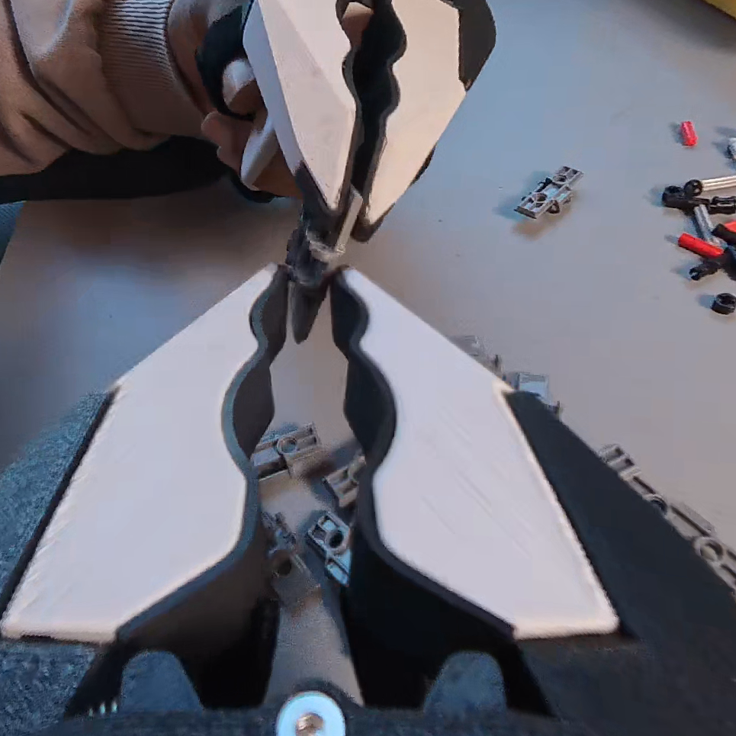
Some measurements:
- Can you tell how far the surface at <364, 531> is from the camera, in inches? Round it.
- Around 3 inches
- Hey, which is nearer the camera, the surface at <55, 471> or the table at <616, 432>?
- The surface at <55, 471>
- Camera distance of the surface at <151, 518>, in inches? Round it.
- Around 3 inches
